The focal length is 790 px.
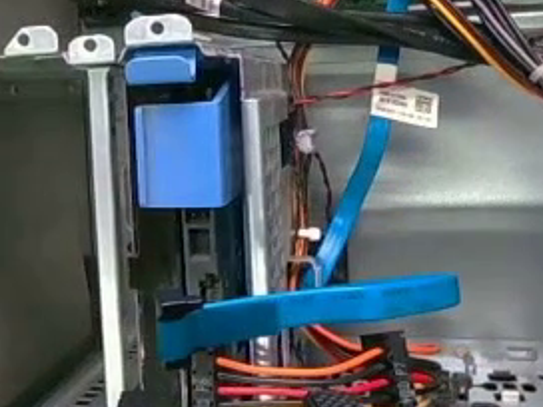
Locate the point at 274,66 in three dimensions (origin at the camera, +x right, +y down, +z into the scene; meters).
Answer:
(0.001, -0.044, 0.255)

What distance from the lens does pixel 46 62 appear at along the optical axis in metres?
0.211

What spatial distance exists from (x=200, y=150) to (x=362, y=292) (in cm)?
5.2

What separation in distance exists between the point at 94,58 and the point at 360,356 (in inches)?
4.00

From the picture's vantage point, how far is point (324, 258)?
286mm

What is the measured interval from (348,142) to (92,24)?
0.405ft

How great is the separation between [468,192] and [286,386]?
0.170 meters

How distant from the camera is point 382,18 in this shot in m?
0.275

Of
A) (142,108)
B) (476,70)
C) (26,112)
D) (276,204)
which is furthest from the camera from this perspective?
(476,70)

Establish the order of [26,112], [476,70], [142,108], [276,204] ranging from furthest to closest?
1. [476,70]
2. [26,112]
3. [276,204]
4. [142,108]

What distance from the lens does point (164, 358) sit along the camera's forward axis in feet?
0.520

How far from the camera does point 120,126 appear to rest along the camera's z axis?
0.672 feet

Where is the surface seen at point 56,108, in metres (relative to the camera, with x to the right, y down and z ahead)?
(-0.091, -0.040, 0.326)

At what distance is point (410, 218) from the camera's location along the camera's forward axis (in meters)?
0.352

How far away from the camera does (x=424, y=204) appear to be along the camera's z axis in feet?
1.149

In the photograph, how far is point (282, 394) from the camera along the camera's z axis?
0.205 m

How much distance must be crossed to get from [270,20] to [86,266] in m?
0.149

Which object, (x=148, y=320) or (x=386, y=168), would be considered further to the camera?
(x=386, y=168)

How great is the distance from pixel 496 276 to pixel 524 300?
0.049ft

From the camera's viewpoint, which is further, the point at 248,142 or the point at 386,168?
the point at 386,168

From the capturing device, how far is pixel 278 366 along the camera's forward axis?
0.709ft

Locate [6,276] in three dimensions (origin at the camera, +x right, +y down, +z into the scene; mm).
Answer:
(-93, 26, 274)
